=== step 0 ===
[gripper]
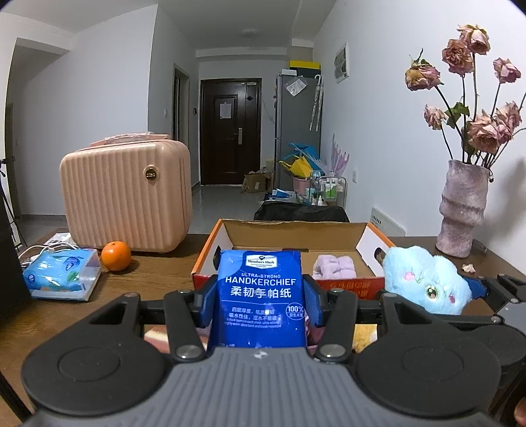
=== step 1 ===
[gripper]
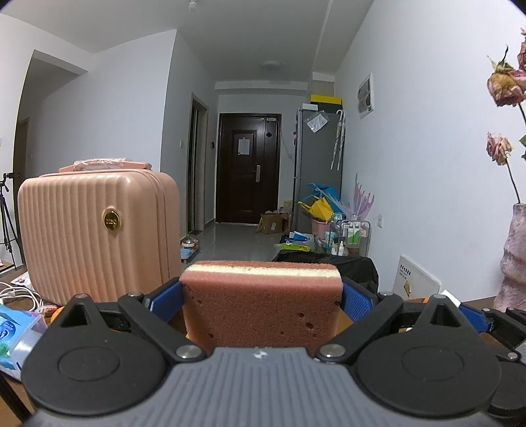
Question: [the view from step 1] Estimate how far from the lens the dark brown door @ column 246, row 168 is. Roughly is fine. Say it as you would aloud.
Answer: Four thousand five hundred seventy-five millimetres

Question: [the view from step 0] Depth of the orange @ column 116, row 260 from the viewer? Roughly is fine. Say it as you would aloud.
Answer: Four hundred seven millimetres

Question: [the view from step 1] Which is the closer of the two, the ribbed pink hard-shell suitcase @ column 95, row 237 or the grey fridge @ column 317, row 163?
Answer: The ribbed pink hard-shell suitcase

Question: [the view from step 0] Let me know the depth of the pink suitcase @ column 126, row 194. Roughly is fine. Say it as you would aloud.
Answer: Four hundred forty millimetres

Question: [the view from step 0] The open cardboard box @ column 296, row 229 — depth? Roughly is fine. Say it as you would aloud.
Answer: Five hundred twenty-four millimetres

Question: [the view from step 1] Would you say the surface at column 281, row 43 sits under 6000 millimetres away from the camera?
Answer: Yep

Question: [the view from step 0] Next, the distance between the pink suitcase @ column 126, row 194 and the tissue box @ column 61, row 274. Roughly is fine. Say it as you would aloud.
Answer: Two hundred nine millimetres

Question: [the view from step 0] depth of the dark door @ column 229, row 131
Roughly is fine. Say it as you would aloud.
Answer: Four thousand five hundred two millimetres

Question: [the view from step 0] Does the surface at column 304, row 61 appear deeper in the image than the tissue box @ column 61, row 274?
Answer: Yep

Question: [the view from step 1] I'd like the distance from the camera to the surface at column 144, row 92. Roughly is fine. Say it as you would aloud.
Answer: Two thousand two hundred sixty-five millimetres

